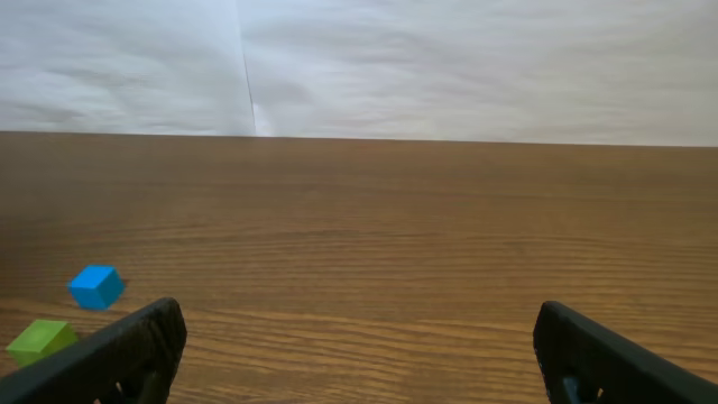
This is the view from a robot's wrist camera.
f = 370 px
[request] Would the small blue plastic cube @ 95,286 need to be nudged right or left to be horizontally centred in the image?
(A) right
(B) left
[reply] A
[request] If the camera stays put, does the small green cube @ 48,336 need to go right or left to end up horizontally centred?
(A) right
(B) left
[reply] A
